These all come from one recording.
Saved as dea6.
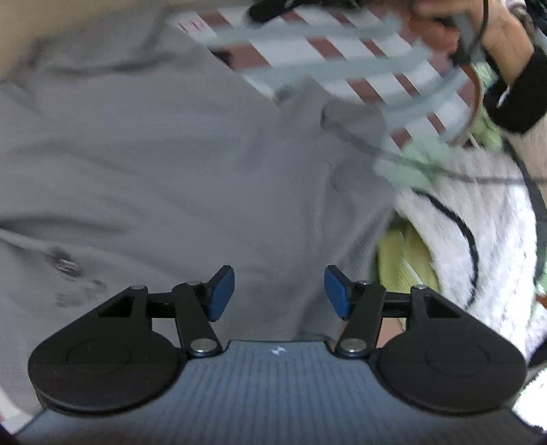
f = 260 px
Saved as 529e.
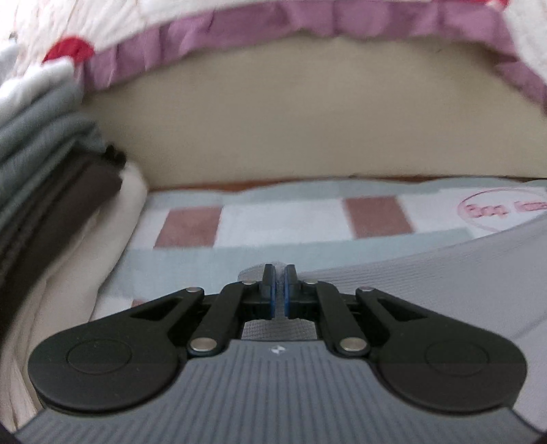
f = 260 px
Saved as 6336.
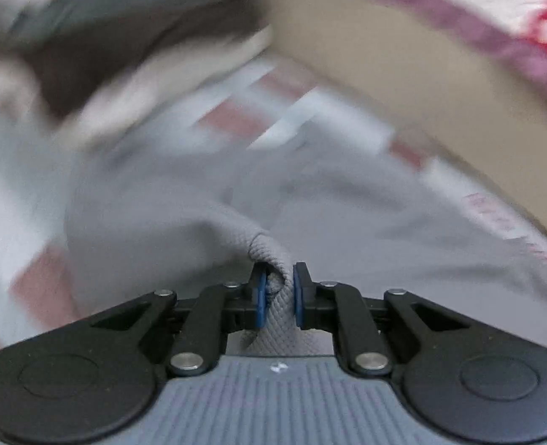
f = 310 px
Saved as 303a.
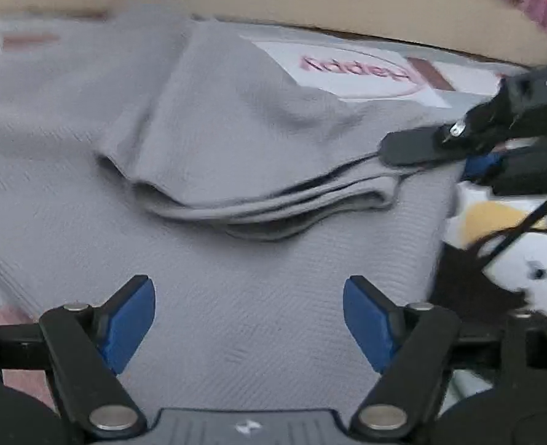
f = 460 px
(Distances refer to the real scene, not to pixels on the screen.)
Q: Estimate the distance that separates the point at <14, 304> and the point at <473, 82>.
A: approx. 50.3 cm
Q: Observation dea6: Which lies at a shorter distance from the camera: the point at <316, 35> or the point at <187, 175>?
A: the point at <187, 175>
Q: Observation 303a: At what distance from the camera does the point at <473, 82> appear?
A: approx. 48.4 cm
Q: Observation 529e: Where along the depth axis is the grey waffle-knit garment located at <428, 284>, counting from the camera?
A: approx. 16.5 cm
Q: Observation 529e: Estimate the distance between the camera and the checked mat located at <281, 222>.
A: approx. 23.6 cm
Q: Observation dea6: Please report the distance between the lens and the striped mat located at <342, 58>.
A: approx. 48.3 cm
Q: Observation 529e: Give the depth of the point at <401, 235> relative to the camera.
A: approx. 21.0 cm
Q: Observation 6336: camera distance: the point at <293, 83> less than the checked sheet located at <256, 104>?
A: no
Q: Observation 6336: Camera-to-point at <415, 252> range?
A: approx. 27.2 cm
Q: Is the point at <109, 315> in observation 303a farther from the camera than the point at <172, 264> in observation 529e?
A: no
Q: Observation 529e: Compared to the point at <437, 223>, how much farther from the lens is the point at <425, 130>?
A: approx. 3.6 cm
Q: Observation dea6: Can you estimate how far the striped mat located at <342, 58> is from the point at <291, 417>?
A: approx. 63.1 cm
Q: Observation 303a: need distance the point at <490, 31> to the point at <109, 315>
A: approx. 63.6 cm
